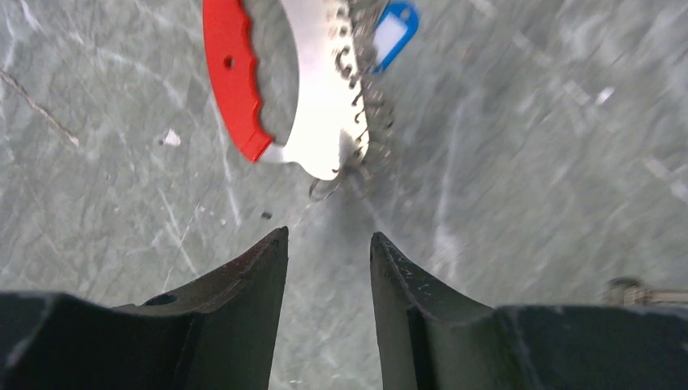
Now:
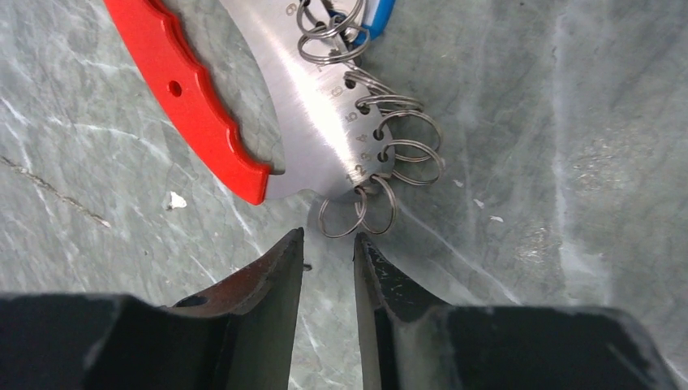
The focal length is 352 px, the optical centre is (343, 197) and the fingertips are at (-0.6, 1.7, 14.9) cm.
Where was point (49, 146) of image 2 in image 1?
[51, 55]
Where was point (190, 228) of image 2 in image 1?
[172, 164]
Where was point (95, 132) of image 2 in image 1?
[117, 61]
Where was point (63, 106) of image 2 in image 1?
[95, 31]
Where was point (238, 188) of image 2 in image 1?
[243, 146]
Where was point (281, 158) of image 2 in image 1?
[282, 133]
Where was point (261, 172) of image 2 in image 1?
[267, 140]
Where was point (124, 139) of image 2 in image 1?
[146, 76]
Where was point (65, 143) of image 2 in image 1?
[74, 59]
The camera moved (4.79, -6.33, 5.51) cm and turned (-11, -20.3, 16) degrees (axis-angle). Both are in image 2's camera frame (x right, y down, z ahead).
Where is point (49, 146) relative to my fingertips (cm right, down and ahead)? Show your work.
Same point in image 1: (51, 55)
Lens distortion: small
Corrected for the turn = (51, 55) rotated by (11, 20.3, -16) degrees = (176, 71)
Disparity in x = 176 - 49 = 127 px
Pixels from centre = 176 - 343 = -167 px
Depth = (focal length * move right - pixels from centre * move ahead) / disparity = (352 * 4.79 - (-167) * 5.51) / 127 = (1686.08 - (-920.17)) / 127 = 2606.25 / 127 = 20.5 cm
Right of the camera: about -17.4 cm
Down from the camera: about -3.0 cm
Offset = (right, down, depth) - fingertips = (-17.4, -3.0, 20.5) - (-0.6, 1.7, 14.9) = (-16.8, -4.7, 5.6) cm
Is that point where the fingertips would close? no
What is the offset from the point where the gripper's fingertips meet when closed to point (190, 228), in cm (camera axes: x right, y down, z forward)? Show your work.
Same point in image 1: (172, 164)
Lens distortion: small
Corrected for the turn = (172, 164) rotated by (11, 20.3, -16) degrees = (294, 130)
Disparity in x = 294 - 190 = 104 px
Pixels from centre = 294 - 343 = -49 px
Depth = (focal length * move right - pixels from centre * move ahead) / disparity = (352 * 4.79 - (-49) * 5.51) / 104 = (1686.08 - (-269.99)) / 104 = 1956.07 / 104 = 18.8 cm
Right of the camera = (x - centre x) * depth / focal length = (190 - 343) * 18.8 / 352 = -8.2 cm
Down from the camera = (y - centre y) * depth / focal length = (228 - 197) * 18.8 / 352 = 1.7 cm
Offset = (right, down, depth) - fingertips = (-8.2, 1.7, 18.8) - (-0.6, 1.7, 14.9) = (-7.6, 0.0, 3.9) cm
Is that point where the fingertips would close? no
